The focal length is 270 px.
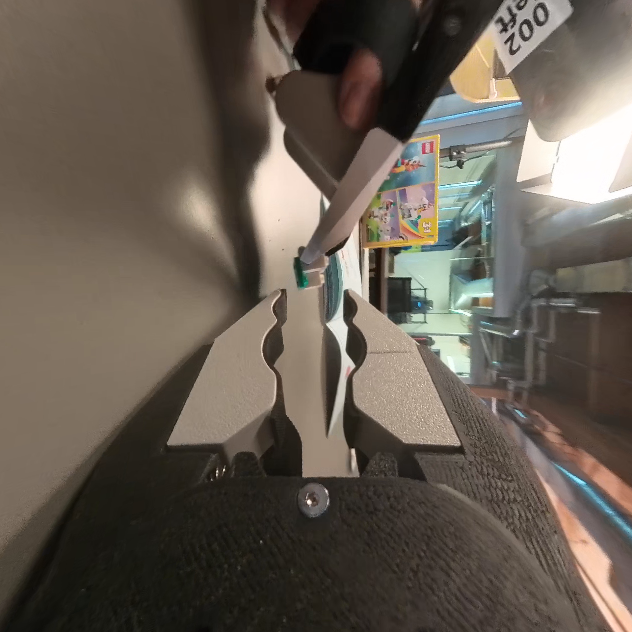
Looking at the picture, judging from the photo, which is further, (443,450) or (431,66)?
(431,66)

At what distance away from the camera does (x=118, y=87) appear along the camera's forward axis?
6.8 cm

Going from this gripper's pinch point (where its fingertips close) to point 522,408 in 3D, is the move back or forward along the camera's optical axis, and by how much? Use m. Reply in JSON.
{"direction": "forward", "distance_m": 4.262}

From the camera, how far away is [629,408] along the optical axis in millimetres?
2844

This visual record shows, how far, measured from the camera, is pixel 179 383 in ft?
0.261

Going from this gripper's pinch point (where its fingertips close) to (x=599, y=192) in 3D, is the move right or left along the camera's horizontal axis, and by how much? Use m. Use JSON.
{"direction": "right", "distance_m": 0.481}

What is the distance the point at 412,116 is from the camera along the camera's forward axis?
104 mm

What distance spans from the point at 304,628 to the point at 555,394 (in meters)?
5.434

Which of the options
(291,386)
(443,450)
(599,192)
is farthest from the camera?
(599,192)

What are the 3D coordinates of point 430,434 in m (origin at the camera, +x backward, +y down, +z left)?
(-0.066, 0.029, -0.028)

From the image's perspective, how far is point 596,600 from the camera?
114.70 inches

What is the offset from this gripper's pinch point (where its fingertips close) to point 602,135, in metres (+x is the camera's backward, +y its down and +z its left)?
(-0.306, -0.299, -0.498)

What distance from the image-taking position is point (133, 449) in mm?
63

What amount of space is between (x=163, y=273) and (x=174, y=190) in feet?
0.092

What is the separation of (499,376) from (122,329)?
601.0 cm

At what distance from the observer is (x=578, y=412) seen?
349.8 centimetres

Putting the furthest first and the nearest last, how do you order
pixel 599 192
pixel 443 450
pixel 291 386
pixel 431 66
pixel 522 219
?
1. pixel 522 219
2. pixel 599 192
3. pixel 291 386
4. pixel 431 66
5. pixel 443 450

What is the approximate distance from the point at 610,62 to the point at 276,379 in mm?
200

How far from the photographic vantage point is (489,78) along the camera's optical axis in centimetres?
39.7

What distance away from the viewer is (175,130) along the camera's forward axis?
0.086 metres

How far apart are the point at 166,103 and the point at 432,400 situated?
12.0 cm

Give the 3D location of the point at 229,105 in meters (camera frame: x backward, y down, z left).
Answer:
(-0.114, -0.091, 0.037)

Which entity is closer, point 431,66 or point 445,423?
point 445,423

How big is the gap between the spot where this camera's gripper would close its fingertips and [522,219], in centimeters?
561.3

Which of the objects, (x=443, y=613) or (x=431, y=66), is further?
(x=431, y=66)

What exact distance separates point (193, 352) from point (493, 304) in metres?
5.494

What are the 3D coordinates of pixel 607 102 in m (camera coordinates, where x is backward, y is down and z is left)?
(-0.127, -0.102, -0.139)
